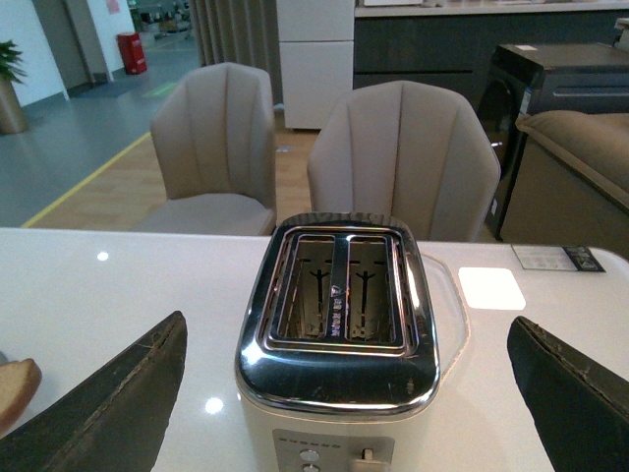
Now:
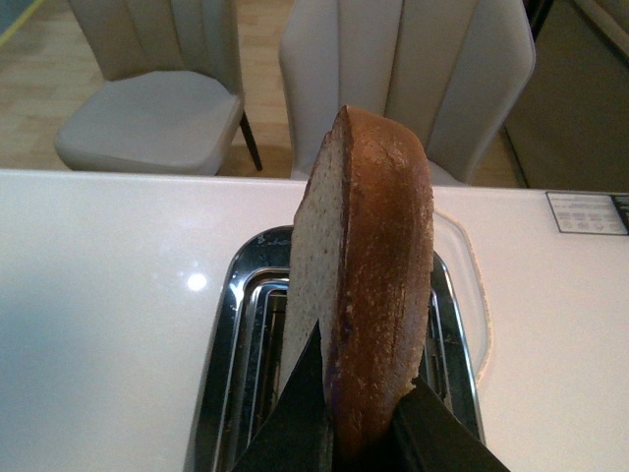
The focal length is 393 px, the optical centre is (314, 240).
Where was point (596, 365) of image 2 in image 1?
hidden
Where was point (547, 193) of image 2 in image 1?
[512, 245]
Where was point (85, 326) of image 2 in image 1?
[156, 320]
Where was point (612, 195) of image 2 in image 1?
[564, 246]
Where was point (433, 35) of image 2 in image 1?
[423, 156]
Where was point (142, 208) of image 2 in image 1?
[203, 253]
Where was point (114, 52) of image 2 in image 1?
[179, 178]
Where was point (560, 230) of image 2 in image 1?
[523, 268]
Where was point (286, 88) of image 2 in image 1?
[311, 192]
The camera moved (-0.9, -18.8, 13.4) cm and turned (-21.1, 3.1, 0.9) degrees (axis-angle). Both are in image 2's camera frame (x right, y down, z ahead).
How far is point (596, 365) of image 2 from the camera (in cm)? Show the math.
Same point in image 1: hidden, so can't triangulate
Depth by eye ≈ 41.7 cm
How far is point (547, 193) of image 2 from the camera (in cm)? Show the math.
Same point in image 1: (512, 245)
Lens distortion: small
With the camera's turn undone = (512, 245) rotated by (21.1, -3.1, -0.9) degrees = (497, 93)
Parallax in y = 93 - 193 = -100 px
Pixels from centre = 93 - 240 = -147 px
Depth = (focal length * move down - pixels from centre * move ahead) / parallax = (393 * (-18.8) - (-147) * 13.4) / (-100) = (-7388.4 - (-1969.8)) / (-100) = -5418.6 / (-100) = 54.2 cm
